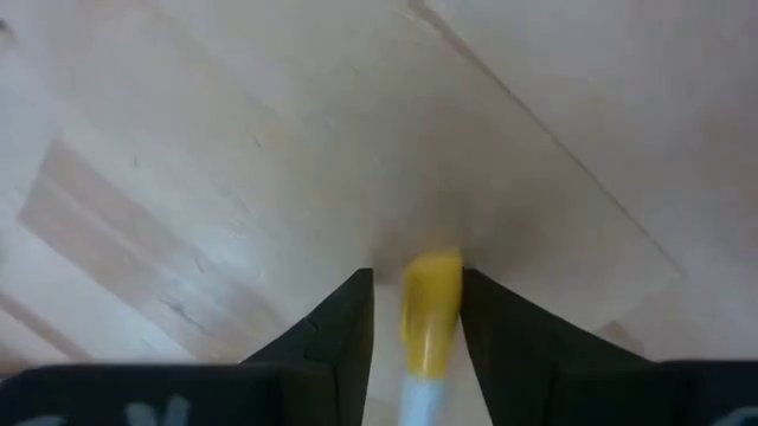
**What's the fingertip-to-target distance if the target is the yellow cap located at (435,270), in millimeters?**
~19 millimeters

